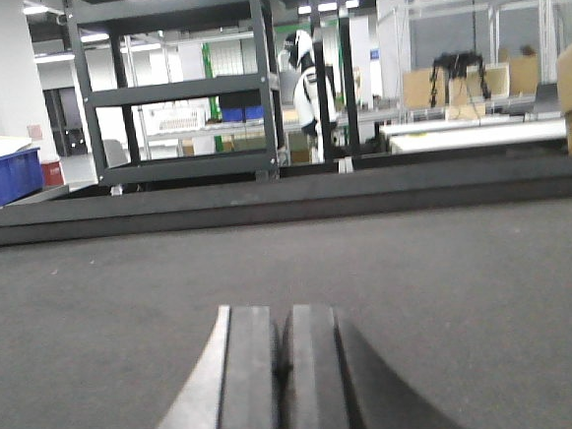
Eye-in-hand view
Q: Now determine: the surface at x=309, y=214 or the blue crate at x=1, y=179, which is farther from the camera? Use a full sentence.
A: Of the surface at x=309, y=214 and the blue crate at x=1, y=179, the more distant from the viewpoint is the blue crate at x=1, y=179.
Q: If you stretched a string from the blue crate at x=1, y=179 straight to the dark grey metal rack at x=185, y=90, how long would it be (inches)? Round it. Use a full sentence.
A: Taking depth into account, the blue crate at x=1, y=179 and the dark grey metal rack at x=185, y=90 are 26 inches apart.
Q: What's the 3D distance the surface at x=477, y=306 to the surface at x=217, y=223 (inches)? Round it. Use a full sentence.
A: Measured in 3D, the distance from the surface at x=477, y=306 to the surface at x=217, y=223 is 22 inches.
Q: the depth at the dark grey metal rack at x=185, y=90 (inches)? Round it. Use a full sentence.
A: In camera coordinates, the dark grey metal rack at x=185, y=90 has a depth of 63 inches.
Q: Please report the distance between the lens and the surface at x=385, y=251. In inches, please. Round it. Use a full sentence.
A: Along the camera's viewing axis, the surface at x=385, y=251 is 29 inches out.
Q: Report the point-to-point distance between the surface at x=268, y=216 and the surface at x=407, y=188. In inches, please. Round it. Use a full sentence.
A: In the real scene, the surface at x=268, y=216 and the surface at x=407, y=188 are separated by 11 inches, point to point.
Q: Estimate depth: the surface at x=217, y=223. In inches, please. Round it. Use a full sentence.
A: From the lens, the surface at x=217, y=223 is about 39 inches away.
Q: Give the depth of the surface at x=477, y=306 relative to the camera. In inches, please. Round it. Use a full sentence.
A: The range from the camera to the surface at x=477, y=306 is 21 inches.
